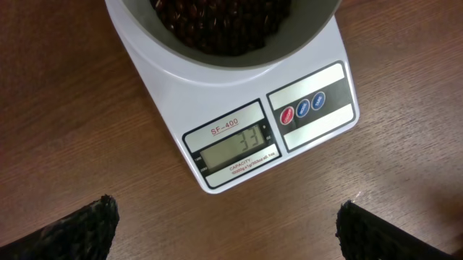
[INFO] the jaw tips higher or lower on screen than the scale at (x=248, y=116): Lower
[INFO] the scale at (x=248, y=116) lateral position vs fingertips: Right 1.4 centimeters
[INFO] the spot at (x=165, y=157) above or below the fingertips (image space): Above
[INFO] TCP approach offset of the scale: 10.3 centimeters
